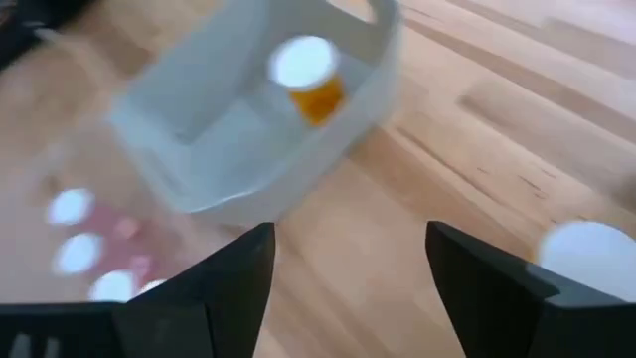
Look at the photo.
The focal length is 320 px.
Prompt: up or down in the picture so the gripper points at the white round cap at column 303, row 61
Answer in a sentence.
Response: Move up in the image.

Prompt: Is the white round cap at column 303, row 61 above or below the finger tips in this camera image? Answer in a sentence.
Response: In the camera image, the white round cap at column 303, row 61 is above the finger tips.

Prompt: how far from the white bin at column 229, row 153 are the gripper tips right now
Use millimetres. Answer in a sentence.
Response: The gap is 214 mm.

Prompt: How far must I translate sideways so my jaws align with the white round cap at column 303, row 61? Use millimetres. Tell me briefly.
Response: 26 mm left, more or less.

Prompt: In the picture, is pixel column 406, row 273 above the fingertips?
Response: No.

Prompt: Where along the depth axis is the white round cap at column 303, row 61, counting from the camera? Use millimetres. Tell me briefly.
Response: Somewhere near 228 mm.

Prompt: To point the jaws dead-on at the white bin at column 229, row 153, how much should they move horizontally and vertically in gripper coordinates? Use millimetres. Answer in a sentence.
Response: The gripper should go 99 mm left and 25 mm down.

